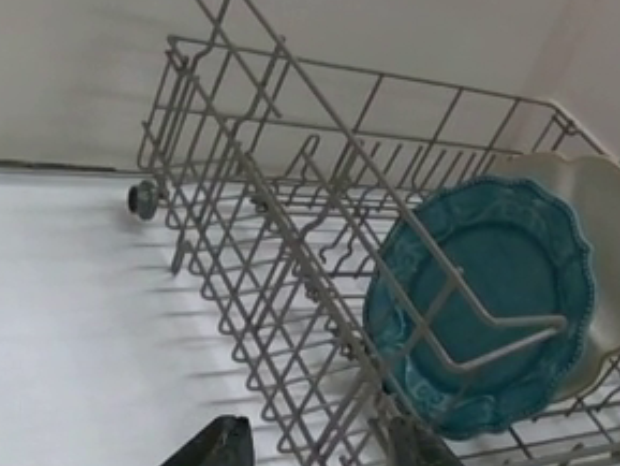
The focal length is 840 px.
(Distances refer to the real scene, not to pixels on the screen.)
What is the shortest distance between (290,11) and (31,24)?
243 mm

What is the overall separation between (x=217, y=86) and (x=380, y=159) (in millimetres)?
238

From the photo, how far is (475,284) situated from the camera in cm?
64.1

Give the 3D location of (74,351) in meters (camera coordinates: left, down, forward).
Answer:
(0.172, 0.087, 0.615)

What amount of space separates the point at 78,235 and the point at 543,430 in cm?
44.3

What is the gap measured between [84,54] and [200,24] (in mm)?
110

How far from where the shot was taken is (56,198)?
754 mm

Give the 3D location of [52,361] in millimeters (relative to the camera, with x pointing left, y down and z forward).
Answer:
(183, 92, 598)

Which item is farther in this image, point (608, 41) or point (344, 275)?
point (608, 41)

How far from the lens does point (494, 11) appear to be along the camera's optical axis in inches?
38.08

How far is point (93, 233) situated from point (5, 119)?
0.431ft

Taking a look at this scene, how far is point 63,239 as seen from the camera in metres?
0.712

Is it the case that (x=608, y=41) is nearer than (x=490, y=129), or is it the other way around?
(x=608, y=41)

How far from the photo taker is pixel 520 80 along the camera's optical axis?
1.060 m

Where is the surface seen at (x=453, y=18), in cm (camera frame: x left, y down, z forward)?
(-15.8, -23.2, 94.3)

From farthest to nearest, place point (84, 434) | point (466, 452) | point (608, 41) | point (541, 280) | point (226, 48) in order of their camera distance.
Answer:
1. point (608, 41)
2. point (226, 48)
3. point (466, 452)
4. point (541, 280)
5. point (84, 434)

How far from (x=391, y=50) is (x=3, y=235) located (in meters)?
0.456

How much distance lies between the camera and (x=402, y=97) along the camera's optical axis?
0.980 metres

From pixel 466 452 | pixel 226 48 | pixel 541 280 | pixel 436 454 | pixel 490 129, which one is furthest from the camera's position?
pixel 490 129

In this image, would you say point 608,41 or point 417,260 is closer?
point 417,260

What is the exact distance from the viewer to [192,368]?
25.44 inches

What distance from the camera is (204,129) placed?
33.41 inches

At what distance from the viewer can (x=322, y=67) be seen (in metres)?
0.897
